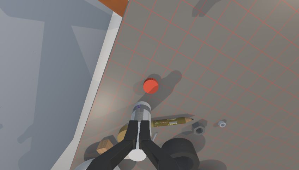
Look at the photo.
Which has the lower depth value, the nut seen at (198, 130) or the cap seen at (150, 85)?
The cap.
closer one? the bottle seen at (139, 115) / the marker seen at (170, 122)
The bottle.
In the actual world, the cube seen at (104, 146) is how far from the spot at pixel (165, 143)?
Around 18.5 cm.
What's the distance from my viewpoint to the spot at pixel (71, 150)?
Around 165.4 cm.
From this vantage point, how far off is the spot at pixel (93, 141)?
Around 35.7 cm.
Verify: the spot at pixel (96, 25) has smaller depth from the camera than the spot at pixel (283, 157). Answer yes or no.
No.
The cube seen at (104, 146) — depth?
Around 33.0 cm.
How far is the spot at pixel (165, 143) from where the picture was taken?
Around 35.7 cm.
